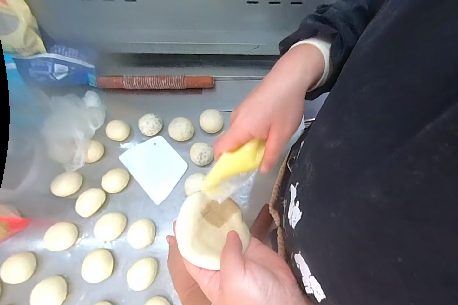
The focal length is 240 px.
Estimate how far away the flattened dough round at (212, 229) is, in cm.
26.3
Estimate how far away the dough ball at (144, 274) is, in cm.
45.2
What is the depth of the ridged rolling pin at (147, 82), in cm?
61.6
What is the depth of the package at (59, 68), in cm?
57.7
